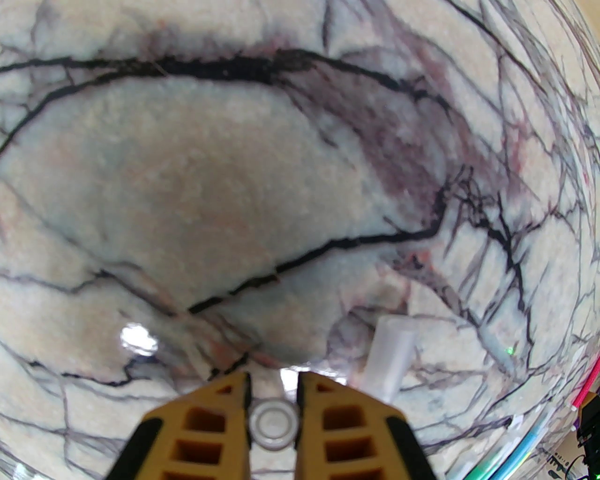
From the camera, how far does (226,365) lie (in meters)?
0.096

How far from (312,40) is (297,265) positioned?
0.070m

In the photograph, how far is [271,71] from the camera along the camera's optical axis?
0.082 m

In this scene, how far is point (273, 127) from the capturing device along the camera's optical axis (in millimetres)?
85

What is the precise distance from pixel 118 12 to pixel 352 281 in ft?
0.382

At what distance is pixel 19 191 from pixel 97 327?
0.052 metres

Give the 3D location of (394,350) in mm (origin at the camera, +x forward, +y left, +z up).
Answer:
(98, -43, -42)

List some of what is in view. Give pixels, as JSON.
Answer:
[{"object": "clear pen cap", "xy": [274, 422]}]

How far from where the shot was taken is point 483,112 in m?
0.096

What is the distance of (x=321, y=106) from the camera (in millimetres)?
86

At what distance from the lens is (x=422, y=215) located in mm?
98

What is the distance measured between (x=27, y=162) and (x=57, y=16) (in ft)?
0.175

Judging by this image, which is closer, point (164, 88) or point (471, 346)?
point (164, 88)

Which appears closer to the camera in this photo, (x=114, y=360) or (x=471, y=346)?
(x=114, y=360)

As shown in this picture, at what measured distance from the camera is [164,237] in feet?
0.282

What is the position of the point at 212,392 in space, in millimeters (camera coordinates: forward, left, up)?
(74, 16, -43)

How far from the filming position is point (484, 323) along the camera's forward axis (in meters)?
0.114

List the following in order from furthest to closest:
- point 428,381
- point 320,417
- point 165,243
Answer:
point 428,381
point 165,243
point 320,417
